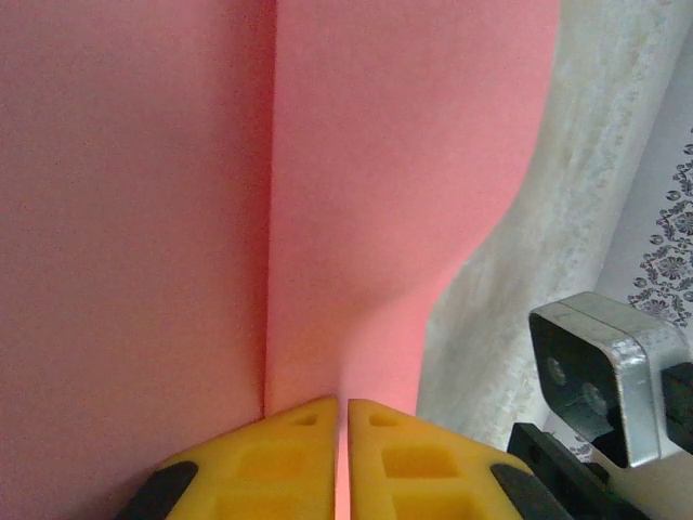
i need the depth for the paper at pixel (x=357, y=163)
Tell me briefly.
8.9 centimetres or so.
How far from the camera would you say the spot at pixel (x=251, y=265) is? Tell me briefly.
Close to 7.2 centimetres.
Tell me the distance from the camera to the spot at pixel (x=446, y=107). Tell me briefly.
Roughly 10.7 centimetres.
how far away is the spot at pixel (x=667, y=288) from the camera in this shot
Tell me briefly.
Around 54.3 centimetres.
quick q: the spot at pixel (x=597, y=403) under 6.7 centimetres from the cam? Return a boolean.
false
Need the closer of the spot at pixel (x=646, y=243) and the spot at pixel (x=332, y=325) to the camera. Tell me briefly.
That's the spot at pixel (x=332, y=325).
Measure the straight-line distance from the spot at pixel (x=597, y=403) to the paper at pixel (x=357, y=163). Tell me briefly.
Around 10.5 centimetres, point to point.
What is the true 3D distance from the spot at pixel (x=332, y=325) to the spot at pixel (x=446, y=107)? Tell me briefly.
About 6.1 centimetres, straight-line.
